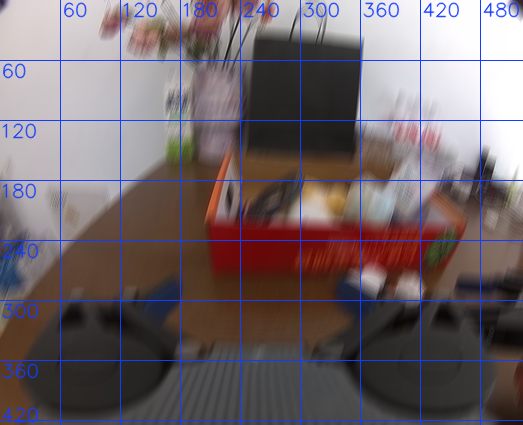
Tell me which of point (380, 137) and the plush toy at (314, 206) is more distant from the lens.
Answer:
Point (380, 137)
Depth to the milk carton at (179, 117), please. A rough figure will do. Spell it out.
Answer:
Fifty-six centimetres
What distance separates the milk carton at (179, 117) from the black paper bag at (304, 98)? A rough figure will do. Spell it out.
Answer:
Thirty-one centimetres
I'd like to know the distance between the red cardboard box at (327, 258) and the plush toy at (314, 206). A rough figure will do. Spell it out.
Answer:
Seven centimetres
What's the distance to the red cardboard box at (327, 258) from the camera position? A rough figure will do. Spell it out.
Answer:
Twenty-five centimetres
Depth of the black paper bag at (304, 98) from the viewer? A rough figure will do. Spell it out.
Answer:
Fifty-one centimetres
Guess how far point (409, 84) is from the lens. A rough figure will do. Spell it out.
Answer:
Fifty-three centimetres
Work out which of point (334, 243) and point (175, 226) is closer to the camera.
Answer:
Point (334, 243)
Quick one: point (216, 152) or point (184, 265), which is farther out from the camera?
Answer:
Point (216, 152)
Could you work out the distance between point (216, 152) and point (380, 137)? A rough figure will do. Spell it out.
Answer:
Forty-one centimetres
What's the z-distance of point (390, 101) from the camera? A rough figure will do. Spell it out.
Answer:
Fifty-seven centimetres
